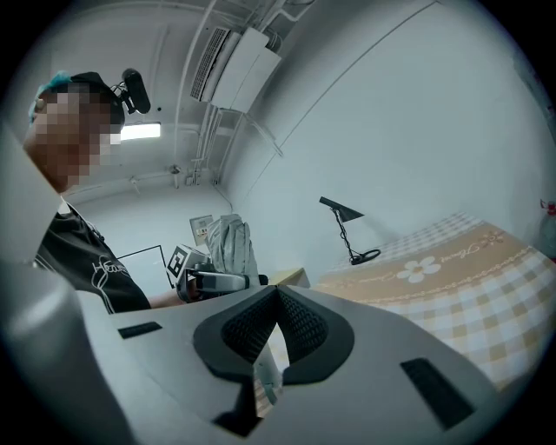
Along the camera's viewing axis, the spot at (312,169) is 49.2 inches out.
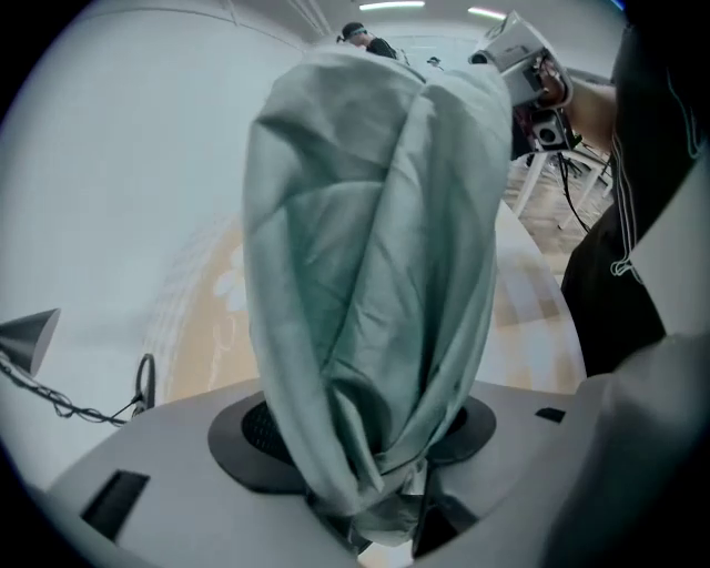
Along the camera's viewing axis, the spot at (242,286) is 10.5 inches out.
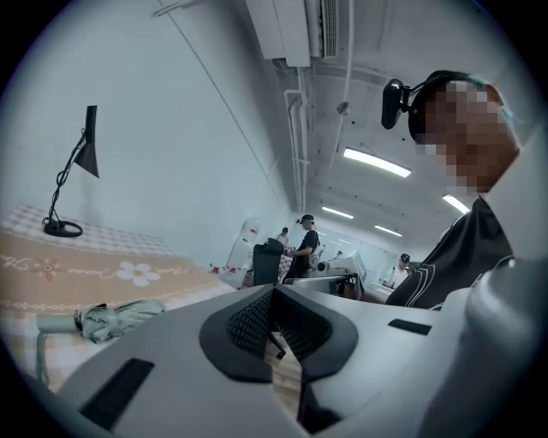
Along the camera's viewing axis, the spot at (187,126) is 31.8 inches out.
